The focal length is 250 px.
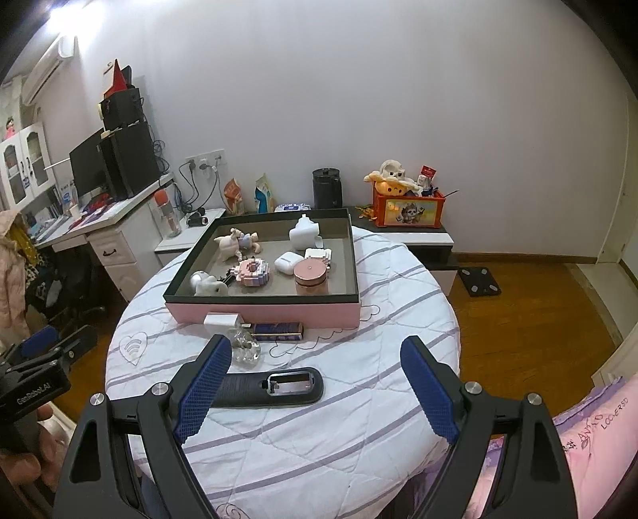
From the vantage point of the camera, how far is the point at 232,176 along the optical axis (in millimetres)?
1219

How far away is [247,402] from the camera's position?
238 mm

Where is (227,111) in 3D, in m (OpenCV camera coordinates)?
(-0.439, -0.818, 0.985)

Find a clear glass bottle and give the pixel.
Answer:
(245, 343)

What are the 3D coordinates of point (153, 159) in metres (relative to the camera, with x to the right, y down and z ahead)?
(-0.891, -0.632, 1.040)

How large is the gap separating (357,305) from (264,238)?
280 millimetres

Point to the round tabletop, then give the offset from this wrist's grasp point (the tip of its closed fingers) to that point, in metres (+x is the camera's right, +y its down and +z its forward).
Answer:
(359, 399), offset (0.048, 0.099, 0.110)

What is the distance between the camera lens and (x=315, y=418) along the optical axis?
22.5cm

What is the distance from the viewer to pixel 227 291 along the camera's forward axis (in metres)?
0.368

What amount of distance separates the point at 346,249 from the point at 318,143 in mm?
882

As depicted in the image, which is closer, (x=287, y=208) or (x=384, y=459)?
(x=384, y=459)

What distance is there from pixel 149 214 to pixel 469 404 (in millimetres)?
1372

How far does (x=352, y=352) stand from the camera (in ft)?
0.942

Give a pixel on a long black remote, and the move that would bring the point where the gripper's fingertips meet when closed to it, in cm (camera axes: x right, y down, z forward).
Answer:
(275, 387), offset (-4.4, 9.0, 12.3)

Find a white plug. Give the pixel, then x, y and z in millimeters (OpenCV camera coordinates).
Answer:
(305, 235), at (-15, -67, 420)

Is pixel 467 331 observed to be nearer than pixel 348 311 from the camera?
No

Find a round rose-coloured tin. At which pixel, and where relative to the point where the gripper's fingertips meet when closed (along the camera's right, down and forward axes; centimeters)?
[311,273], offset (-0.4, -3.7, 19.4)

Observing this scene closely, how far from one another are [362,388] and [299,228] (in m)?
0.282

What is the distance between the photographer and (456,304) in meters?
1.202

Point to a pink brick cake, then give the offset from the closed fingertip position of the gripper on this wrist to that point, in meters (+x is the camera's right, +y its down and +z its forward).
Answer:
(253, 273), offset (-0.096, -0.037, 0.248)

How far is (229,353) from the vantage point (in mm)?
109

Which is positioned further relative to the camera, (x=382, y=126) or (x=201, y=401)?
(x=382, y=126)

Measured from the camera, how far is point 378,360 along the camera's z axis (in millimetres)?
274
